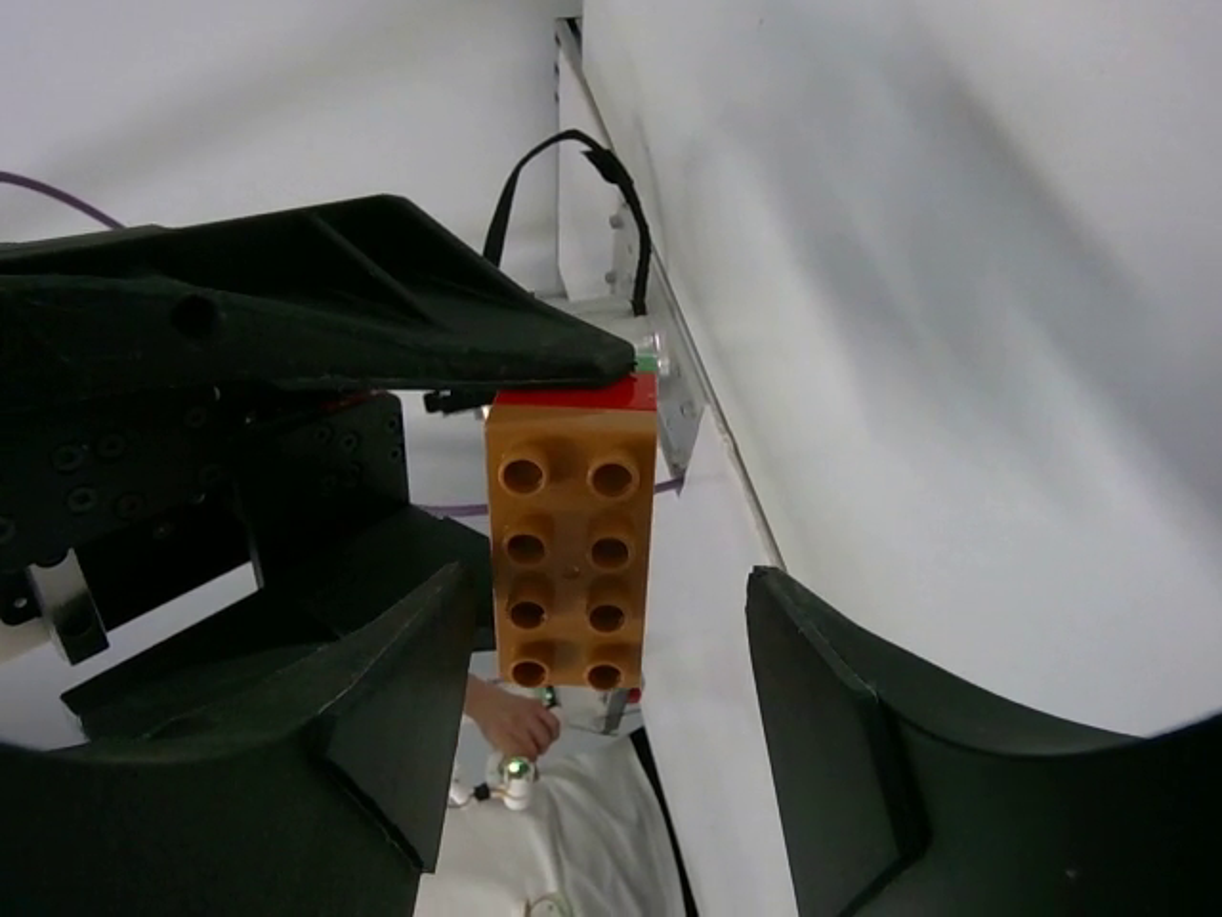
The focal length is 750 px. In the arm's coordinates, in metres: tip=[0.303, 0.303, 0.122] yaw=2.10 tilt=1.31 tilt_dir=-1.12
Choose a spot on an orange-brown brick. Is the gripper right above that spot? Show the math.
Orange-brown brick: pixel (569, 453)
Where the gripper would land: (610, 577)
Gap right in the picture ~ -0.010 m
Gap up in the picture ~ 0.025 m
Picture right, in the arm's axes = (cos(yaw), sin(yaw)) = (cos(2.10), sin(2.10)) = (-0.505, 0.863)
Picture up, in the arm's axes = (-sin(yaw), cos(yaw)) = (-0.863, -0.505)
Move = gap right * picture right + gap up * picture up = -0.010 * (-0.505, 0.863) + 0.025 * (-0.863, -0.505) = (-0.017, -0.021) m
Goal = tip + move = (0.303, 0.303) + (-0.017, -0.021) = (0.286, 0.282) m
Length of the move = sqrt((-0.017)**2 + (-0.021)**2) = 0.027 m
Lined up (within 0.02 m)? 0.027 >= 0.02, so no
